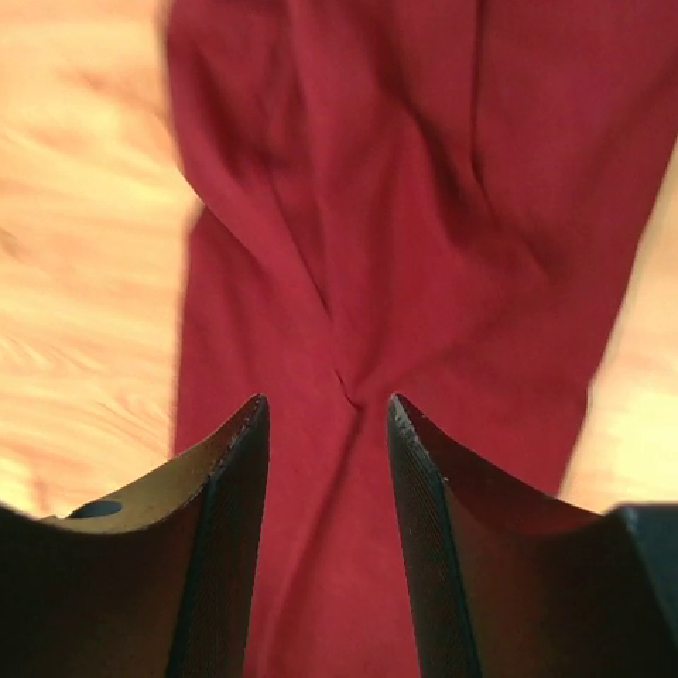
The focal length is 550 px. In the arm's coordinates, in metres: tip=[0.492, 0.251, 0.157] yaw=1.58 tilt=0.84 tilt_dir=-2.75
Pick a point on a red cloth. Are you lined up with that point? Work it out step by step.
Red cloth: pixel (425, 177)
Going straight down, the gripper lands at: (432, 353)
Error right in the image ≈ -0.001 m
Error up in the image ≈ 0.081 m
Image right, in the arm's axes = (cos(yaw), sin(yaw)) = (cos(1.58), sin(1.58)) = (-0.009, 1.000)
Image up, in the arm's axes = (-sin(yaw), cos(yaw)) = (-1.000, -0.009)
Move = error right × image right + error up × image up = -0.001 × (-0.009, 1.000) + 0.081 × (-1.000, -0.009) = (-0.081, -0.002) m
New position = tip + move = (0.492, 0.251) + (-0.081, -0.002) = (0.411, 0.249) m
Length of the move = √((-0.081)² + (-0.002)²) = 0.081 m
Lined up (within 0.02 m)? 0.081 ≥ 0.02, so no
